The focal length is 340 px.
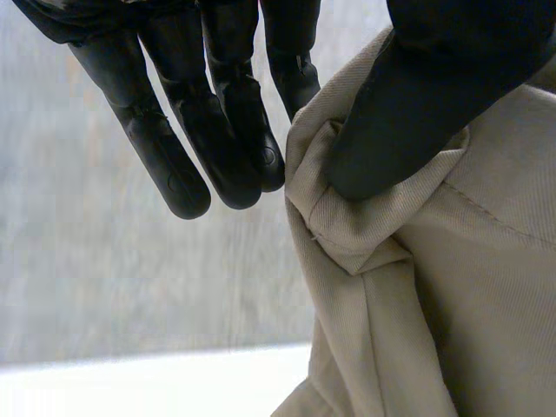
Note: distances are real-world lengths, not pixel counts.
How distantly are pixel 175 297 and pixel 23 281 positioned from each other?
0.286 metres

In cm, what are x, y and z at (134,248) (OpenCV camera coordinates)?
(-30.1, 7.6, 70.8)

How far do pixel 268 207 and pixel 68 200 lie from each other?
412mm

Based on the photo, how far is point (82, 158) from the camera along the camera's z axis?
0.672 metres

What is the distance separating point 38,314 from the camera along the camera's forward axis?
66.0 centimetres

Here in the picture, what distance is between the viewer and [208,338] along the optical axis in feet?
2.507

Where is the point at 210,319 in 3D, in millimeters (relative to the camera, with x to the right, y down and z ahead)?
(-153, 242, 763)

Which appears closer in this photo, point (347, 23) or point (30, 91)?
point (30, 91)

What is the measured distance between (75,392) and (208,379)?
0.756 ft

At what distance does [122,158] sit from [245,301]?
1.337 feet

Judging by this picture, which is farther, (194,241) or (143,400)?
(194,241)

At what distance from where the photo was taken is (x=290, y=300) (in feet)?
2.693

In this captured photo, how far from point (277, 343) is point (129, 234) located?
42.4cm

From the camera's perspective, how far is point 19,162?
0.642m

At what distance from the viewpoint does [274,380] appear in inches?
26.46

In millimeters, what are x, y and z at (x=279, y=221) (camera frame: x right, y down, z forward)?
(1, 23, 803)

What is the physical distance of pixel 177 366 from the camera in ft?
2.309

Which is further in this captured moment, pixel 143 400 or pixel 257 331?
pixel 257 331

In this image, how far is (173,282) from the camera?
2.410ft

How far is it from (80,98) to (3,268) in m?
0.357

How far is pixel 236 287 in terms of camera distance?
2.556 feet
